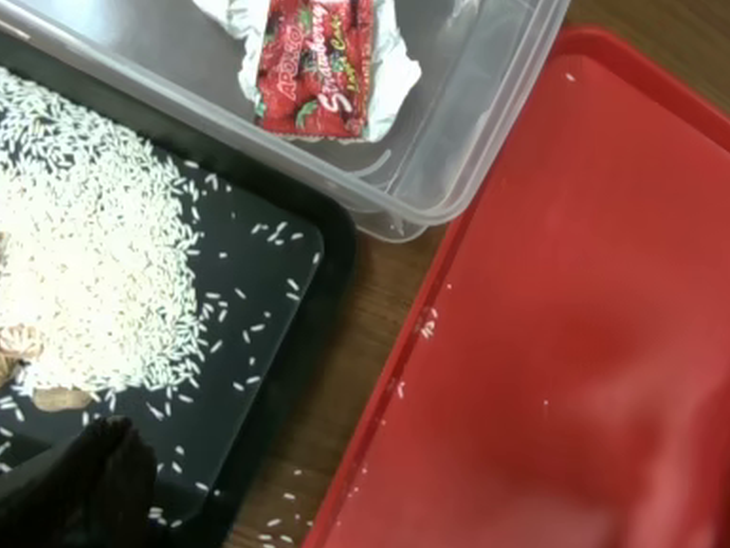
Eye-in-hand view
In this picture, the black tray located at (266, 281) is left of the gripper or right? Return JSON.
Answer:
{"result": "left"}
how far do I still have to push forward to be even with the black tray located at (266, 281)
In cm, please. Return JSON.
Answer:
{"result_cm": 21}
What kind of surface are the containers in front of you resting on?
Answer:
A brown wooden surface
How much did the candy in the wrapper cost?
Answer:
Can't tell from the photo
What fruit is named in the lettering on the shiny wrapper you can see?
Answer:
Strawberry
